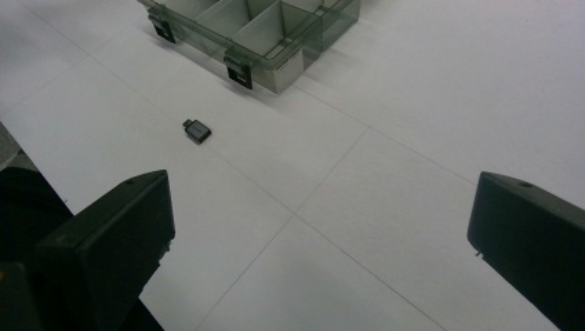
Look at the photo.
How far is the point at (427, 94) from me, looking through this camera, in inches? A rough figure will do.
10 inches or so.
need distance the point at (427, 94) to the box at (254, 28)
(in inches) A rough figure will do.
Somewhere around 6 inches.
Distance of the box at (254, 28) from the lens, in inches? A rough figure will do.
Estimated at 10 inches.
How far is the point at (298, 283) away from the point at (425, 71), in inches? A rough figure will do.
~8 inches
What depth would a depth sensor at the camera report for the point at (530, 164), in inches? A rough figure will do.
I'd estimate 8 inches.
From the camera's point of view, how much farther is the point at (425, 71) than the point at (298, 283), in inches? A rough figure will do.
by 3 inches
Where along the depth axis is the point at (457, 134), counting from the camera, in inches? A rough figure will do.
9 inches or so.
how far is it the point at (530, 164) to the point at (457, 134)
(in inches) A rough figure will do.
The distance is about 2 inches.
